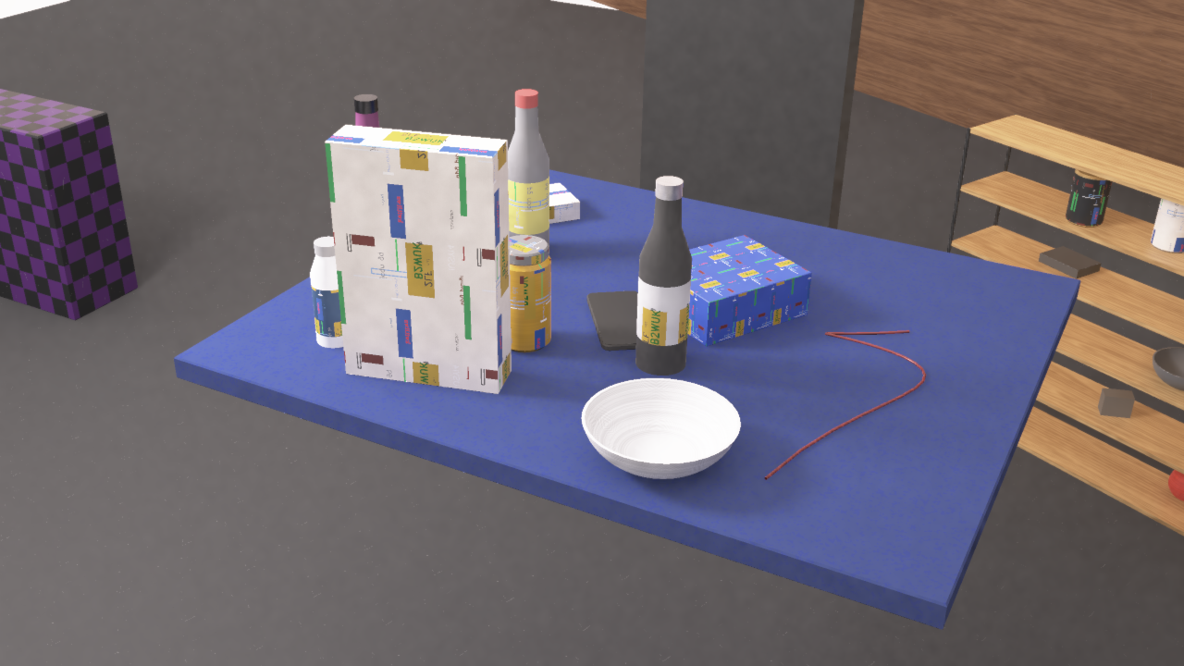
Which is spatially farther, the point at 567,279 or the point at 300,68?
the point at 300,68

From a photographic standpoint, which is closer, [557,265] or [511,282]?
[511,282]

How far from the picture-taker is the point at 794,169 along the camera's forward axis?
2.933 m

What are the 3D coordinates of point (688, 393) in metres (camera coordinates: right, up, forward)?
(0.105, -0.066, 1.352)

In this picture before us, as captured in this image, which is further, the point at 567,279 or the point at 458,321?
the point at 567,279

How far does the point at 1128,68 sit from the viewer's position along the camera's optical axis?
4152mm

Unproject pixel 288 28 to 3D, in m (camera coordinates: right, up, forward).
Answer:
(-1.423, 1.427, 5.840)

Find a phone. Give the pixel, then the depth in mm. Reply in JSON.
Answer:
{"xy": [615, 318], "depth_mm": 1564}

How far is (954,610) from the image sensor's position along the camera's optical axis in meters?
2.329

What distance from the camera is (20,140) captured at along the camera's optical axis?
3.063m

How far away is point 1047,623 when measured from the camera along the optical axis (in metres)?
2.299

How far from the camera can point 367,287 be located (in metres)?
1.387

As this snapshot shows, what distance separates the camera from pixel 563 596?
234.6cm

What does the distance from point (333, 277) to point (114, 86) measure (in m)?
4.023

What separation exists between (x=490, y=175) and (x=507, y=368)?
0.255m

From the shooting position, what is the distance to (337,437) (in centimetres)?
280.6

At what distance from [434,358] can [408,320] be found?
53 mm

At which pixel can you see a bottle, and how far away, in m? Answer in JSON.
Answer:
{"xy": [664, 286], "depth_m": 1.402}

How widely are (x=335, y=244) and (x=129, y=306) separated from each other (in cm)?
219.8
